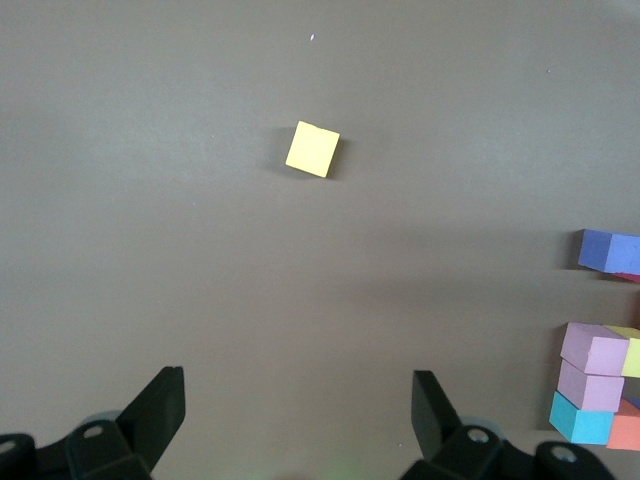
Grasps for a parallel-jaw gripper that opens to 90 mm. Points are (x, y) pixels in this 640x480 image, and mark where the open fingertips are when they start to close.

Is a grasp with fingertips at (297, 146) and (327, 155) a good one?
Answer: No

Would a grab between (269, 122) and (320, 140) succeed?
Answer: No

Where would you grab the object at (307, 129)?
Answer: [[287, 142], [337, 160]]

